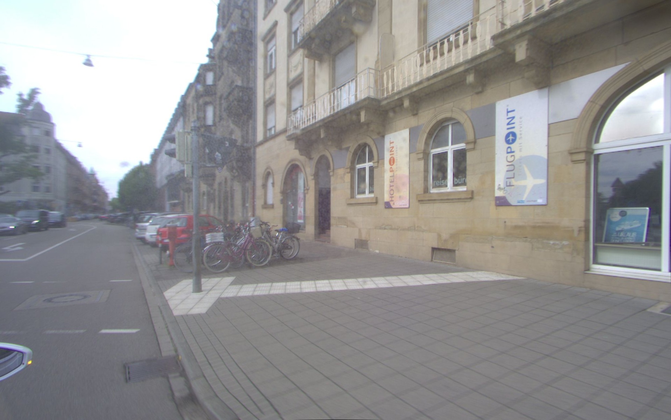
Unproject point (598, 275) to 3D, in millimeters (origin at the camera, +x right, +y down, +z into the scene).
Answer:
(4550, 984, 5946)

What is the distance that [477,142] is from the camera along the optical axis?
26.2 feet

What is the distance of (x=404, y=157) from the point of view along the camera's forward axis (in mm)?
10101

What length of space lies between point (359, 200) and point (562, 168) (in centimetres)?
643

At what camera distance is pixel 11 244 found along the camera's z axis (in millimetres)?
16579

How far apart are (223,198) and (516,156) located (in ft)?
83.6

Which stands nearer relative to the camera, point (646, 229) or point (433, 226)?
point (646, 229)

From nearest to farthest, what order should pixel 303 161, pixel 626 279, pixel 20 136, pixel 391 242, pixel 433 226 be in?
pixel 626 279 → pixel 433 226 → pixel 391 242 → pixel 303 161 → pixel 20 136

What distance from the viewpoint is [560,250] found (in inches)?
255

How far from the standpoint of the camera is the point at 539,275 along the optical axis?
22.3 ft

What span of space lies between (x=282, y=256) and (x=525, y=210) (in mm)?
6426

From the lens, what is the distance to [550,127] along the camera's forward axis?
6.64 metres

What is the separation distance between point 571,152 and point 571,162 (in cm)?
17

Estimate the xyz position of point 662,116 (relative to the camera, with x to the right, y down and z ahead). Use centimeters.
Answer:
(518, -153, 545)

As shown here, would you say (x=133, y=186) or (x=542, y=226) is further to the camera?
(x=133, y=186)

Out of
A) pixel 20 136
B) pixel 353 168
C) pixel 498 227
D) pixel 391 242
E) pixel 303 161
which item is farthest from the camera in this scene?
pixel 20 136

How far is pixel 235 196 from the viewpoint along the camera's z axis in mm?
26986

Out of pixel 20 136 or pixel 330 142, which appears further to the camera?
pixel 20 136

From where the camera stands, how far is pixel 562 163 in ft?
21.2

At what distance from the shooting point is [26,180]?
66.0 m

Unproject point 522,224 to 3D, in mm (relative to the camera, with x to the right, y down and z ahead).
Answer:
(3859, 170, 7099)

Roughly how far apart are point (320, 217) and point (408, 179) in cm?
597

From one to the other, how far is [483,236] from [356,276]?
3.03m
